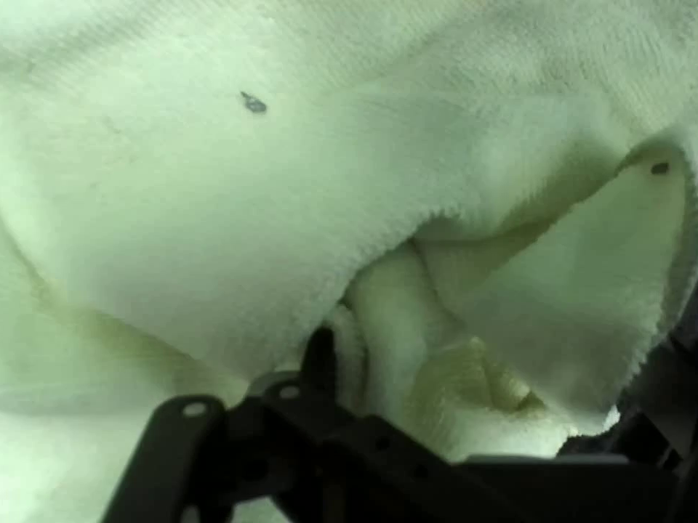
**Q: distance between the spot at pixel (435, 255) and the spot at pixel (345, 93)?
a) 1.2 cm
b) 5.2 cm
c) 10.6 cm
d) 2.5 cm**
b) 5.2 cm

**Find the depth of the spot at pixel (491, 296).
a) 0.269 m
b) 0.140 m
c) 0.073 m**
b) 0.140 m

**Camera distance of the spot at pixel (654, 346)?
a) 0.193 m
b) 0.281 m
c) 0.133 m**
c) 0.133 m

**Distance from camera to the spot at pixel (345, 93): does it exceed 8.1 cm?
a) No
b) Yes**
b) Yes

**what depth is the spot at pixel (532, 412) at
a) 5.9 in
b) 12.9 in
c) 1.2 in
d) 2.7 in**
a) 5.9 in

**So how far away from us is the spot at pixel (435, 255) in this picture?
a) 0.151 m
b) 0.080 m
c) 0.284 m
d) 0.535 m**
a) 0.151 m

